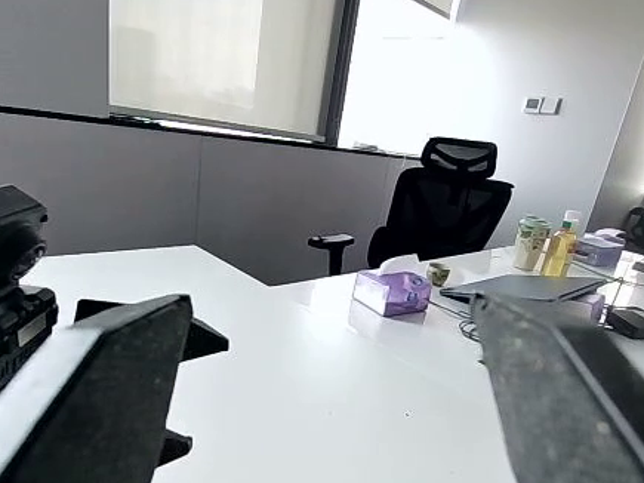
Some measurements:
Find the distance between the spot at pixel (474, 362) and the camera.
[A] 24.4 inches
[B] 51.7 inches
A
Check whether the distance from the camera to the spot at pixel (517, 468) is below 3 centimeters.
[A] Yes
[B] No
B
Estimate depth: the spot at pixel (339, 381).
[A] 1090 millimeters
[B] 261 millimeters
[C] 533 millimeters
C
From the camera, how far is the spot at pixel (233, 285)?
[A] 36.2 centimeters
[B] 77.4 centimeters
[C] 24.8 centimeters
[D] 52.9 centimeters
B
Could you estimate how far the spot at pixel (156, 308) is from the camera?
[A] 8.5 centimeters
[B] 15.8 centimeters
A
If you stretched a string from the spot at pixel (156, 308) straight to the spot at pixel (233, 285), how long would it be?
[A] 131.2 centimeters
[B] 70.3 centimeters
B
